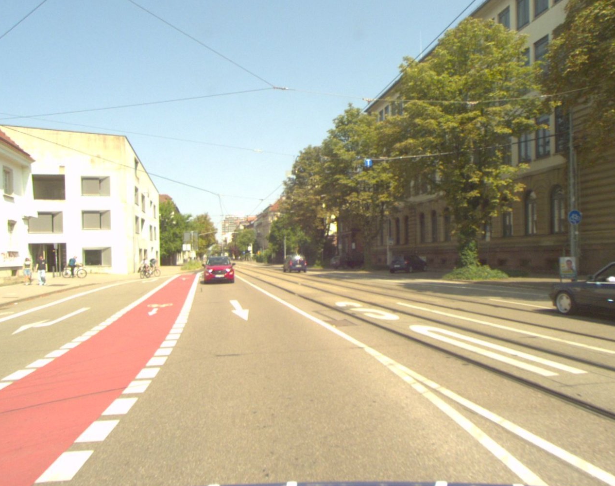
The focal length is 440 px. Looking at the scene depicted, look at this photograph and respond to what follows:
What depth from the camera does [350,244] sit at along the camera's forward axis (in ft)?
219

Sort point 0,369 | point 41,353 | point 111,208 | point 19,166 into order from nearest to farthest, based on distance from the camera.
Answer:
point 0,369, point 41,353, point 19,166, point 111,208

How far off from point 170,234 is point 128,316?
64257 millimetres

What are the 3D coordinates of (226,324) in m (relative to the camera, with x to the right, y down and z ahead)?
(-2.06, 2.06, 10.97)

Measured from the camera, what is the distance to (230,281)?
25.3 meters

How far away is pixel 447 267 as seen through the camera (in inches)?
1507

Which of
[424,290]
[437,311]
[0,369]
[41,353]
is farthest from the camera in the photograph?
[424,290]

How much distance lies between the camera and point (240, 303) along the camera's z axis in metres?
15.3

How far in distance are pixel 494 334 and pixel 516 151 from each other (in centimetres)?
2519

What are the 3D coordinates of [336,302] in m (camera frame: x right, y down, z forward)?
(0.98, 2.06, 15.28)

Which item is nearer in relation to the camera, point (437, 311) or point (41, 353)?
point (41, 353)

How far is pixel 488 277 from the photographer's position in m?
24.3

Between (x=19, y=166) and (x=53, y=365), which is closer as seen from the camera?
(x=53, y=365)

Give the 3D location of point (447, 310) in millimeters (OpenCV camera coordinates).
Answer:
(3964, 1943, 12674)

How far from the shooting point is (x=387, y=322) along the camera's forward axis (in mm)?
10552

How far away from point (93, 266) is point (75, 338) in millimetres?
36146

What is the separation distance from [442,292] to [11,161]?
25128 mm

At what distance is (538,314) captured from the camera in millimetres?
11591

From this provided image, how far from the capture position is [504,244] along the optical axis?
103ft

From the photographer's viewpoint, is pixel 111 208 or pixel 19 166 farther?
pixel 111 208

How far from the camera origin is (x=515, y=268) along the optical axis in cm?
2999

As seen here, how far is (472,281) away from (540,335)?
1580 cm

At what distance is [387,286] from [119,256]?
30484 millimetres
